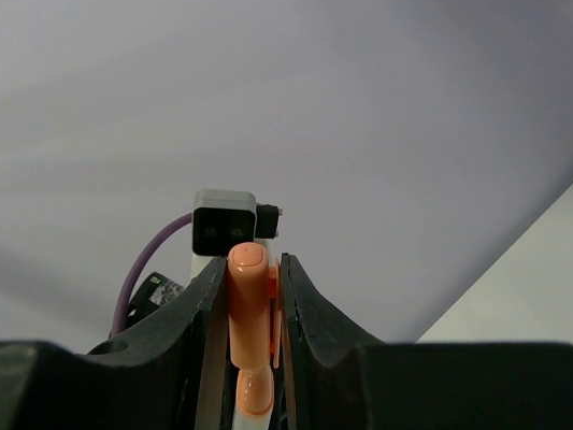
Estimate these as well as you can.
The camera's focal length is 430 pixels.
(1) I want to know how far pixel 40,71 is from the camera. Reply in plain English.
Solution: Judging by eye, pixel 40,71 is 24.8 inches from the camera.
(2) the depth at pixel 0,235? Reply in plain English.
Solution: The distance from the camera to pixel 0,235 is 26.3 inches.
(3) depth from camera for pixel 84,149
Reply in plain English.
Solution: The distance from the camera to pixel 84,149 is 25.7 inches.
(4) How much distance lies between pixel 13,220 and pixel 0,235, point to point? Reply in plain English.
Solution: As the crow flies, pixel 13,220 to pixel 0,235 is 1.4 inches.
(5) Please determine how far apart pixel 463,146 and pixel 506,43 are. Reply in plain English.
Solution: The distance from pixel 463,146 to pixel 506,43 is 6.5 inches.
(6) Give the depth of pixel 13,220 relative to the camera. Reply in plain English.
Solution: Pixel 13,220 is at a depth of 26.2 inches.
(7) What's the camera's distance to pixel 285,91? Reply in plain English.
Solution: The camera is separated from pixel 285,91 by 25.6 inches.
